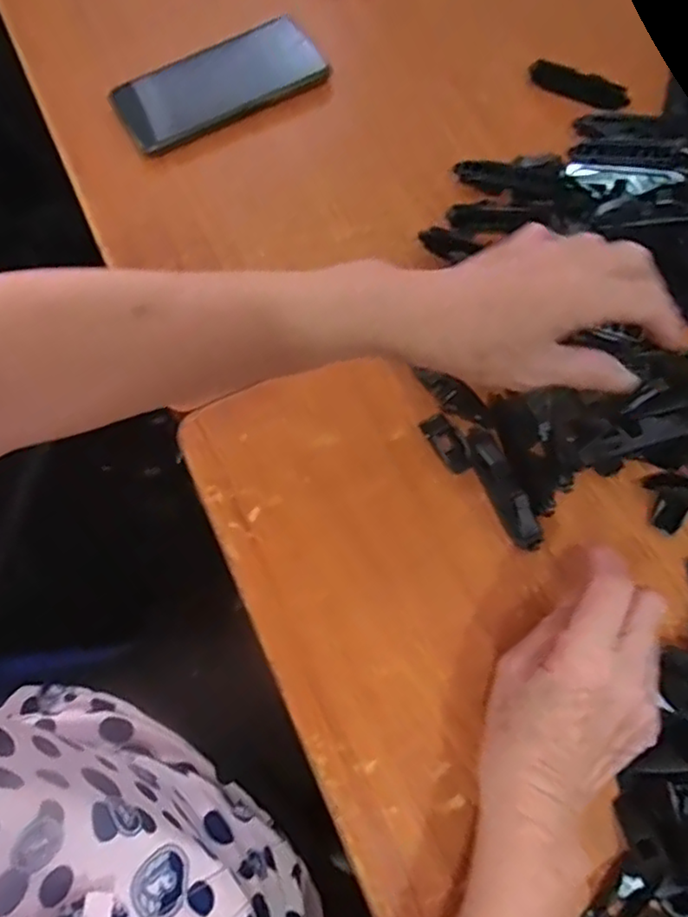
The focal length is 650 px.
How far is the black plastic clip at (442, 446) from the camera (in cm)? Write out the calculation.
Edge pixels: (429, 417), (467, 470)
Real size parallel to the image plane ≈ 4.2 cm
Size in the image = √((467 - 429)² + (470 - 417)²) = 65 px
Depth = focal length · real size / size in the image = 650 · 4.2 / 65 = 42.0 cm
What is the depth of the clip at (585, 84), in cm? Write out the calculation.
Edge pixels: (528, 69), (630, 102)
Real size parallel to the image plane ≈ 8.7 cm
Size in the image = √((630 - 528)² + (102 - 69)²) = 107 px
Depth = focal length · real size / size in the image = 650 · 8.7 / 107 = 52.9 cm
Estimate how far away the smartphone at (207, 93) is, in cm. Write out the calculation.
Edge pixels: (124, 127), (314, 44)
Real size parallel to the image plane ≈ 17.2 cm
Size in the image = √((314 - 124)² + (127 - 44)²) = 207 px
Depth = focal length · real size / size in the image = 650 · 17.2 / 207 = 54.0 cm
